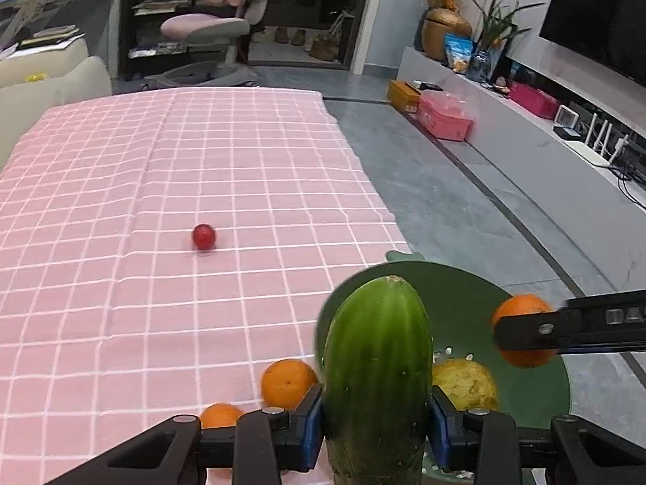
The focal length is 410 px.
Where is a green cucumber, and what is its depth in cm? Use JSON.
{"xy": [379, 340], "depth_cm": 10.2}
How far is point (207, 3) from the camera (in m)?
1.809
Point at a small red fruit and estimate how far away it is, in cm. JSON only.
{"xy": [203, 234], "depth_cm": 41.1}
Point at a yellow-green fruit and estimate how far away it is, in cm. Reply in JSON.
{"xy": [466, 382], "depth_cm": 29.0}
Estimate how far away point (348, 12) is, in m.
2.965
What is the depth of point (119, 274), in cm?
36.6
